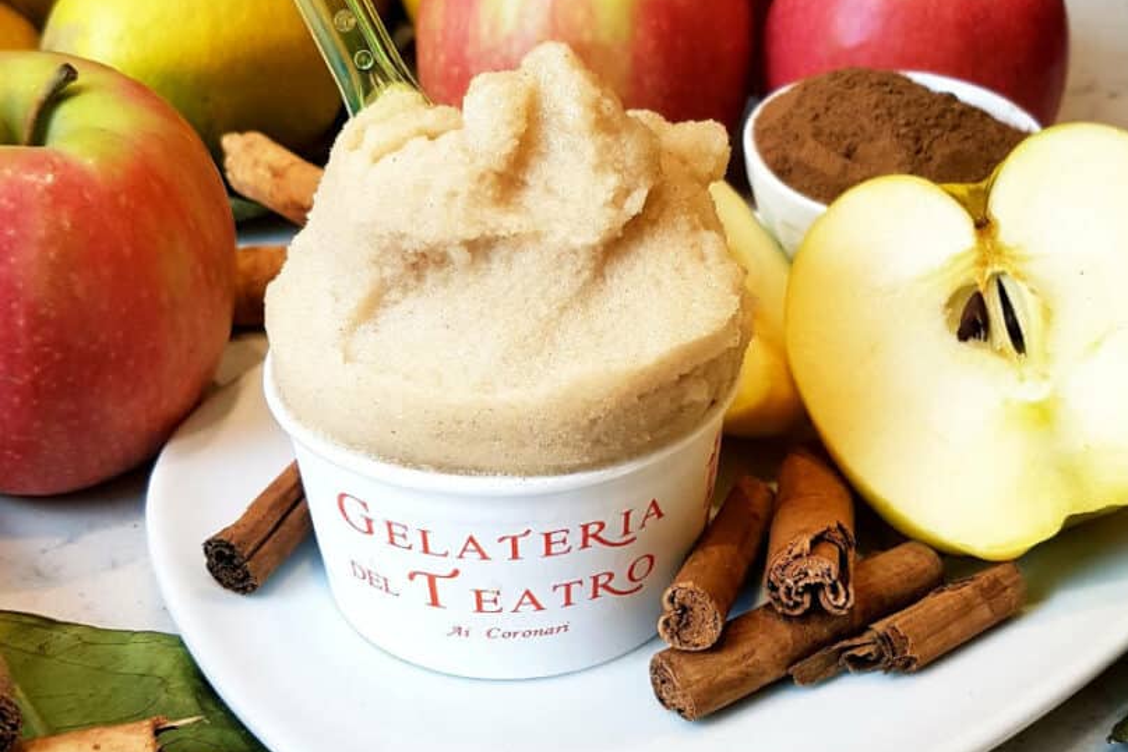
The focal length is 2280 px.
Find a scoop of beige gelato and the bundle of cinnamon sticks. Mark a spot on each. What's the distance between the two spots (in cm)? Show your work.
Scoop of beige gelato: at (511, 279), depth ≈ 36.1 cm
Bundle of cinnamon sticks: at (810, 597), depth ≈ 37.7 cm
Offset in the image plane ≈ 7.2 cm
Depth offset = 37.7 − 36.1 = 1.6 cm
Distance = √(offset in the image plane² + depth offset²) = √(7.2² + 1.6²) = 7.4 cm
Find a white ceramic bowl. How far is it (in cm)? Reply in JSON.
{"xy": [504, 551], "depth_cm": 36.5}
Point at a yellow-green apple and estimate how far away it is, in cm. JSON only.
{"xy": [1018, 338], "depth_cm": 41.1}
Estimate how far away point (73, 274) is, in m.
0.407
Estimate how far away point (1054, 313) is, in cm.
40.1
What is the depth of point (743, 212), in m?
0.481
